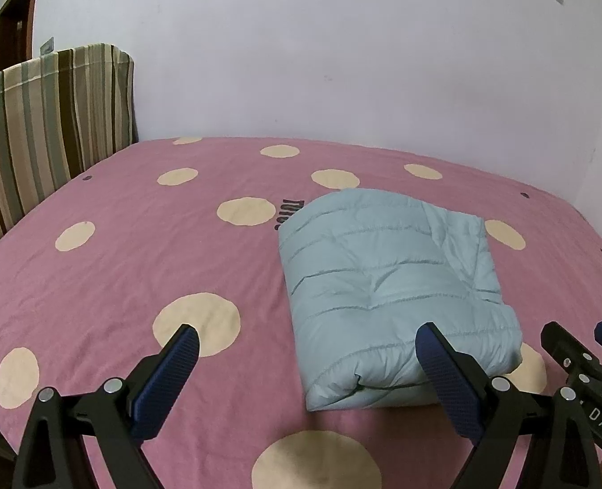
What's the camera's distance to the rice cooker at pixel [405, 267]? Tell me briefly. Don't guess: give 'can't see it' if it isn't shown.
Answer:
can't see it
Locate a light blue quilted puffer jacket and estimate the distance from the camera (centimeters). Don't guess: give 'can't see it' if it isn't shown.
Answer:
[392, 293], 23.5 cm
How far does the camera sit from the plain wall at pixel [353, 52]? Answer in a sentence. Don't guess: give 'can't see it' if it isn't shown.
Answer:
The distance between the camera and the plain wall at pixel [353, 52] comes out to 64.3 cm.
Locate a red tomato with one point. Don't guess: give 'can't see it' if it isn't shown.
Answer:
can't see it
